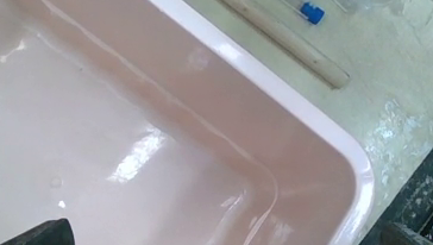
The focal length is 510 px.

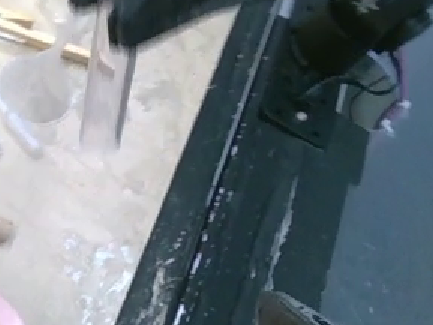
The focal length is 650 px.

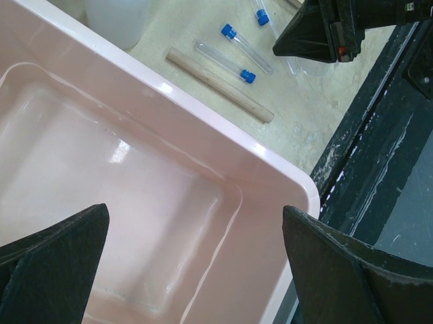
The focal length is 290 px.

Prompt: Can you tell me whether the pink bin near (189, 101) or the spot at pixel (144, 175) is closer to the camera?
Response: the pink bin near (189, 101)

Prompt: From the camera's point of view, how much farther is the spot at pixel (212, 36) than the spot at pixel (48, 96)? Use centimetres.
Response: approx. 7 cm

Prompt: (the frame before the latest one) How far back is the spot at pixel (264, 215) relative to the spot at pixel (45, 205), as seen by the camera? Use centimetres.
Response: approx. 9 cm

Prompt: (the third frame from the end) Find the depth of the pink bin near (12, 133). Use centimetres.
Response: approx. 36 cm

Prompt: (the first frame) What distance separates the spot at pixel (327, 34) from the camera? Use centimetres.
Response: approx. 42 cm

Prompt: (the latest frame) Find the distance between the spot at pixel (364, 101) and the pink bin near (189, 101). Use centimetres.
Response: approx. 35 cm

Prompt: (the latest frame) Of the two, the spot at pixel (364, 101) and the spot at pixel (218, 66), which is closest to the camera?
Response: the spot at pixel (218, 66)

